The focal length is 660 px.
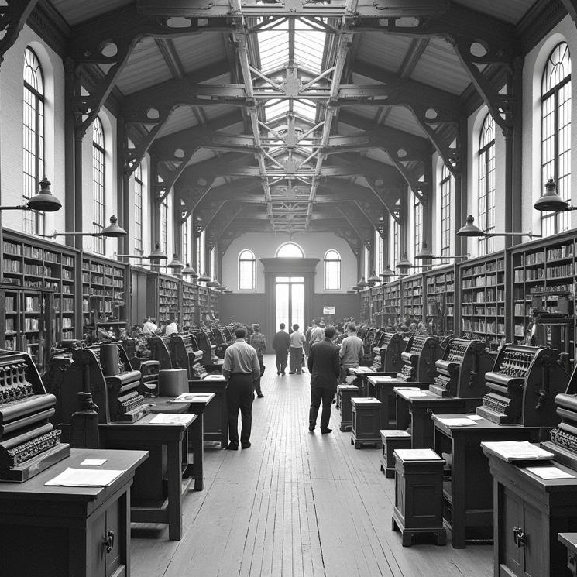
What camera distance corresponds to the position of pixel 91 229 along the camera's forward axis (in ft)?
37.7

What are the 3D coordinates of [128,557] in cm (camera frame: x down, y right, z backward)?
(133, -79, -325)

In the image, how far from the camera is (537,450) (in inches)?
122

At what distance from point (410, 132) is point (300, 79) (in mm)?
3753

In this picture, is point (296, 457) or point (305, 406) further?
point (305, 406)

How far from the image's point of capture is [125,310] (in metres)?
12.6

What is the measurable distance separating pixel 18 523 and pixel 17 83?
714 centimetres

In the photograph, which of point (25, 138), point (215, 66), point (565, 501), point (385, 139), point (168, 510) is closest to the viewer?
point (565, 501)

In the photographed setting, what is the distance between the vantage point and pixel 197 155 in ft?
63.2

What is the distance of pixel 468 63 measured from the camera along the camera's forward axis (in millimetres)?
9974

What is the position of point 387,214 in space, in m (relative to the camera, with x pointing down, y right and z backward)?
(-2.47, 3.30, -21.97)

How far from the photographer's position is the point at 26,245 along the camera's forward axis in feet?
27.9

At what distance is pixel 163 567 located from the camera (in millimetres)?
3869

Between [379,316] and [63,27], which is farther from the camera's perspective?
[379,316]

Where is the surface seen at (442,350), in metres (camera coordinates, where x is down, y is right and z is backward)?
(0.67, 1.67, -7.12)

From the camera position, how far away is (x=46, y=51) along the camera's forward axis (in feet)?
30.8

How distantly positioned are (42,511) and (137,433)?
1696mm

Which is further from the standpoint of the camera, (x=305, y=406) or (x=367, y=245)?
(x=367, y=245)

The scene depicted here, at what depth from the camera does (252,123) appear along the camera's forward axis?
49.1 feet

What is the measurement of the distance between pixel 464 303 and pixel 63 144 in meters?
7.68

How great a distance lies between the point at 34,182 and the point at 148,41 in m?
3.67

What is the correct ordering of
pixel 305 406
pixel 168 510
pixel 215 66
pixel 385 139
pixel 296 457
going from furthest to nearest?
pixel 385 139 → pixel 215 66 → pixel 305 406 → pixel 296 457 → pixel 168 510

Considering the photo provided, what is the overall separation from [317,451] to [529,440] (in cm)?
370
